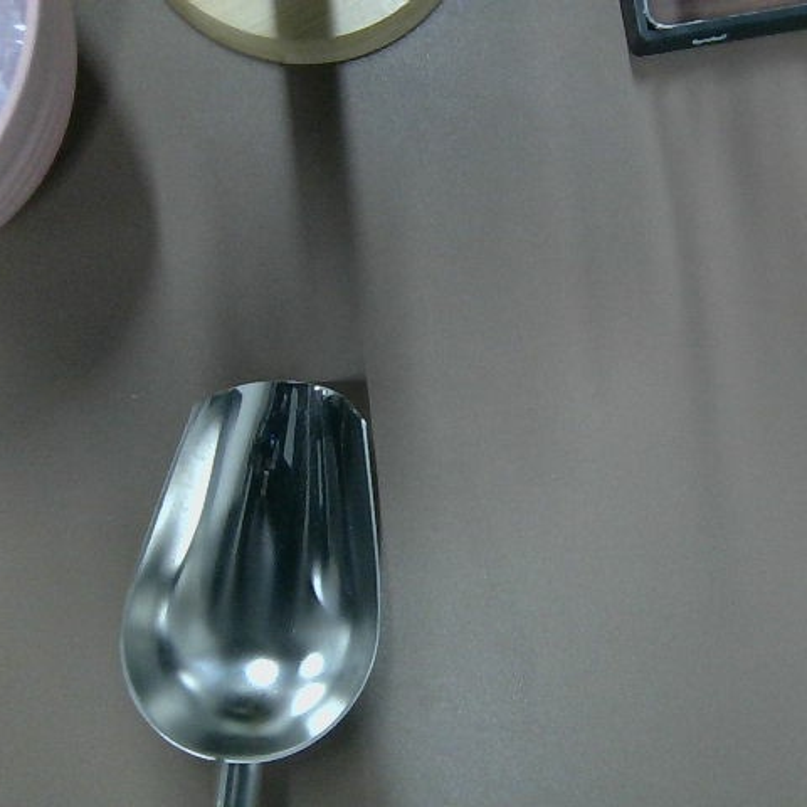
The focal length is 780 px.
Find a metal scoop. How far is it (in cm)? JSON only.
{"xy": [256, 580], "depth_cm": 30.5}
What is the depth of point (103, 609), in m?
0.330
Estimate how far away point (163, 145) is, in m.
0.330
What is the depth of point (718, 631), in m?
0.351
